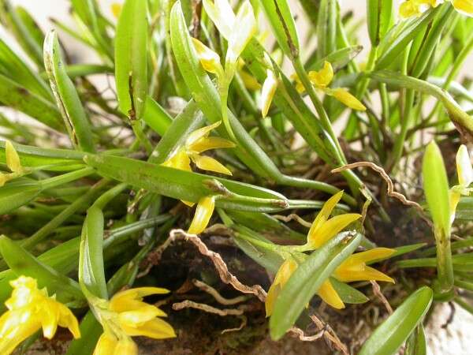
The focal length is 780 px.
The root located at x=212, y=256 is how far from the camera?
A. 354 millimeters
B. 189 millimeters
B
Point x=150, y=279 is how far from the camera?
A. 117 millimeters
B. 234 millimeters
B
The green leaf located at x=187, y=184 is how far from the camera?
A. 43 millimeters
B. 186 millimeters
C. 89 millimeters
B
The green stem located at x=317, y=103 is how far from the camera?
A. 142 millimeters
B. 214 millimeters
B
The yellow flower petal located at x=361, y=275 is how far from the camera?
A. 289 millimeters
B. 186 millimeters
B
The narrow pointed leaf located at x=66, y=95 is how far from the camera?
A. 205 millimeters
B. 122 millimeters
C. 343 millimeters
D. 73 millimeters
A
